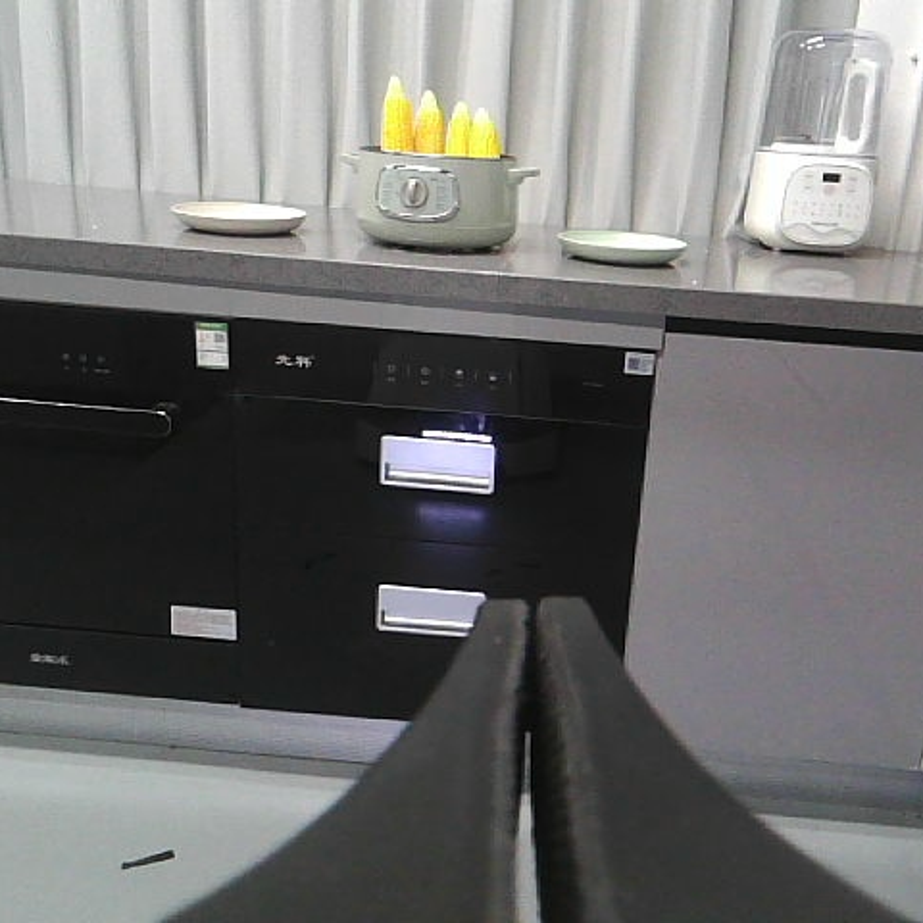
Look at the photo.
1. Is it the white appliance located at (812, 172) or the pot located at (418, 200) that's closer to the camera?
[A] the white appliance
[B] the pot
B
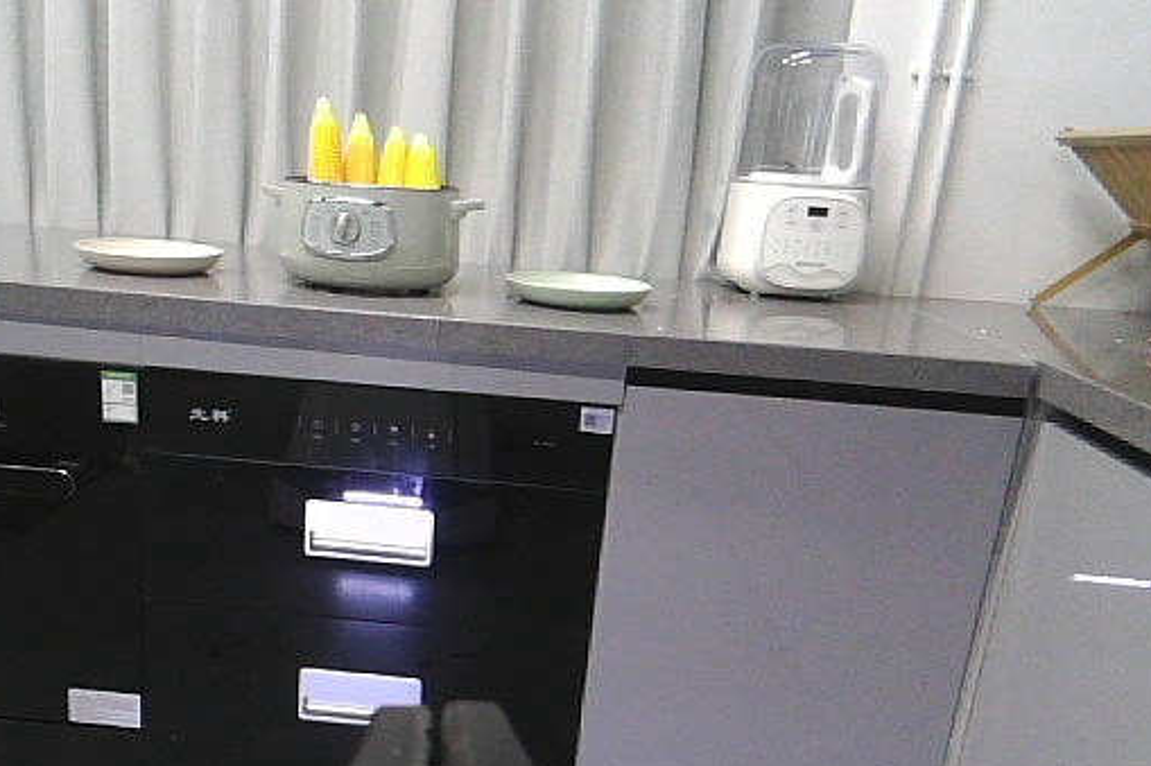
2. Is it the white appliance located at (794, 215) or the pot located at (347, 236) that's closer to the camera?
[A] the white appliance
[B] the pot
B
